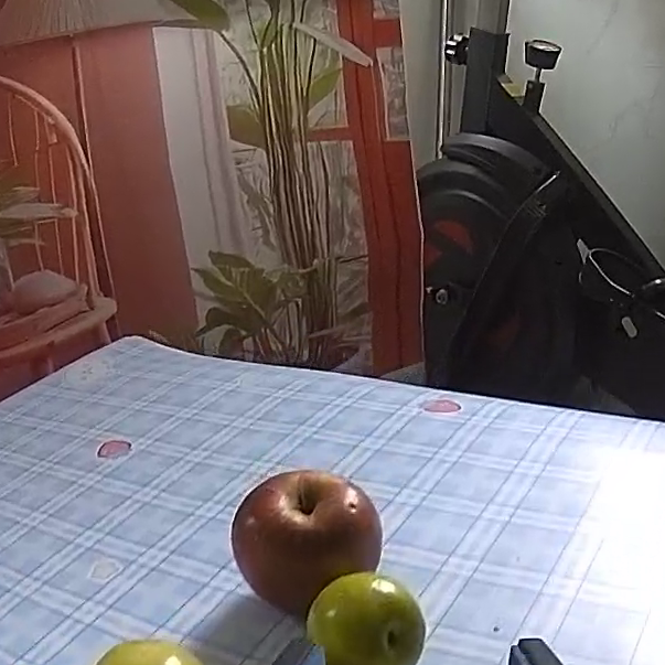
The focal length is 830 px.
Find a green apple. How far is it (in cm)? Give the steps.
Position in the image: (369, 630)
Edge pixels: (315, 602), (419, 654)
Span in pixels = √((419 - 315)² + (654 - 602)²) = 116 px
Real span ≈ 4.5 cm
Depth = focal length × real span / span in pixels = 830 × 4.5 / 116 = 32.2 cm
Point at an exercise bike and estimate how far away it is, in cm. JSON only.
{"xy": [547, 301], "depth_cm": 125.4}
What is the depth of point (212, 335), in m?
1.14
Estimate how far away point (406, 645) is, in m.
0.31
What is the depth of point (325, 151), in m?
1.15
